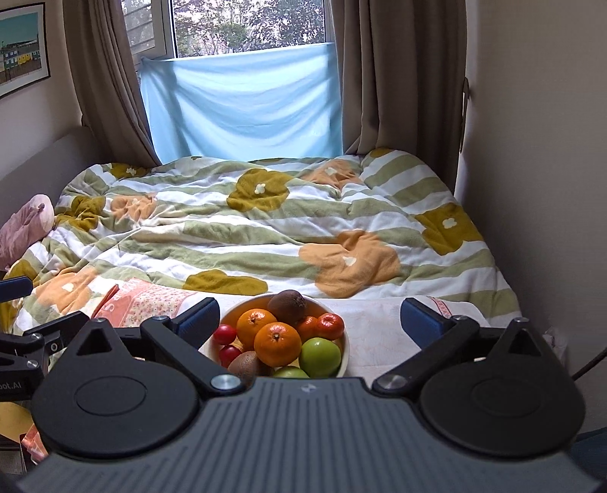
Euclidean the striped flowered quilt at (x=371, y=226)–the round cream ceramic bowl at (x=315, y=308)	523 mm
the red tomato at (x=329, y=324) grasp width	37 mm
